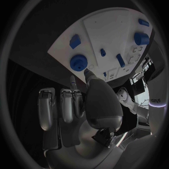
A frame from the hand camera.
Ignore everything else; how wide is the gear near <78, 62> in centimetres? Roughly is fine. Digits only.

6

